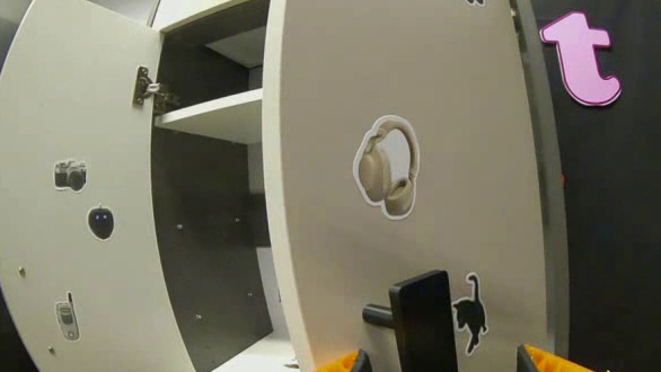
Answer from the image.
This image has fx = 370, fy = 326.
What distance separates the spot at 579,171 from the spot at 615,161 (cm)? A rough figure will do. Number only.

10

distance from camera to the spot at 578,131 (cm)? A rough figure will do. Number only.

65

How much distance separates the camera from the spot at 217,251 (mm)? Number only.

617

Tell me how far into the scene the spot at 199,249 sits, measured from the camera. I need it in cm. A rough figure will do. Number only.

57

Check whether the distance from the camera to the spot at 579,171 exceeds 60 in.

No

